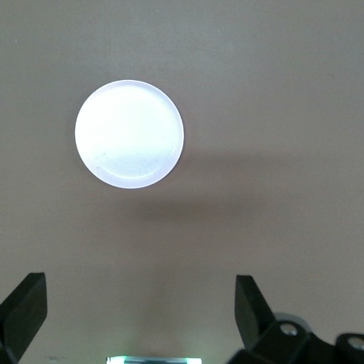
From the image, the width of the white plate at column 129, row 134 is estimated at 0.187 m.
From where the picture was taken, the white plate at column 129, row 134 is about 0.562 m away.
